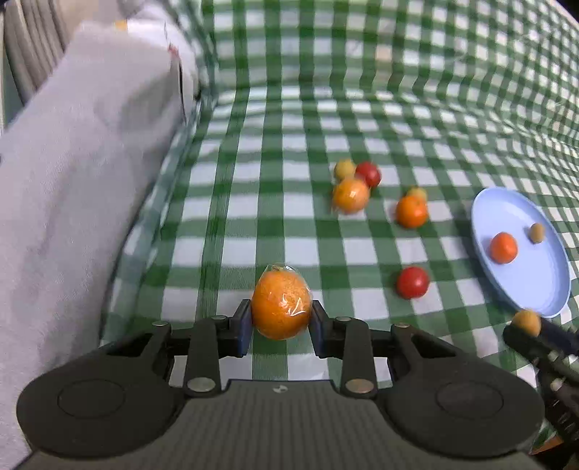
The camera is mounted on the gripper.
What is the depth value of the spot at pixel x=138, y=139?
A) 25.4 centimetres B) 59.6 centimetres C) 38.9 centimetres

A) 25.4 centimetres

For this image, is the spot at pixel x=77, y=173 less than 13 centimetres away from the camera?
A) Yes B) No

B) No

does the camera sit more than 10 centimetres from the spot at pixel x=349, y=304
A) Yes B) No

A) Yes

